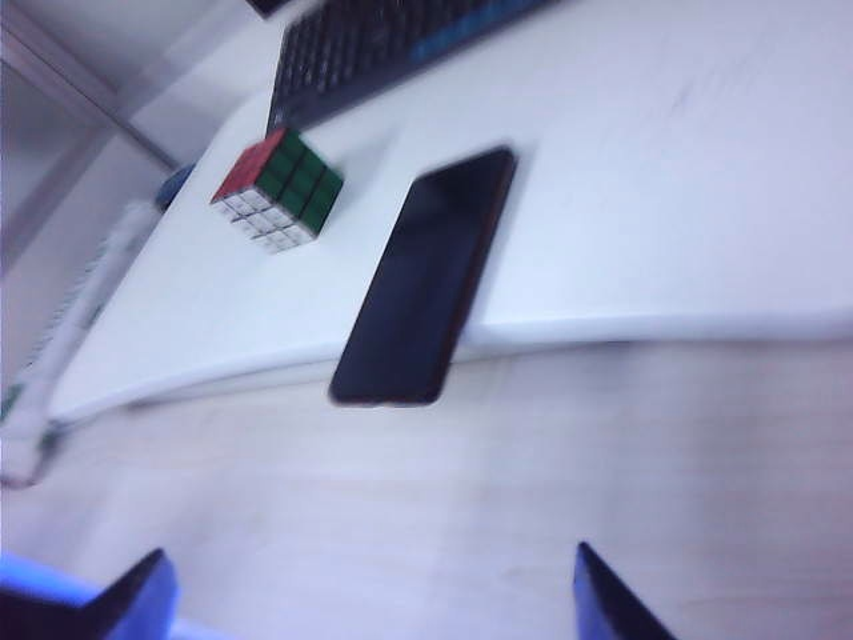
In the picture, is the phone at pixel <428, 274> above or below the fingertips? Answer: above
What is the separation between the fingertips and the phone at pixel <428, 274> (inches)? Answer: 8.6
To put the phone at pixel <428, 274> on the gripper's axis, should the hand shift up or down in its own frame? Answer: down
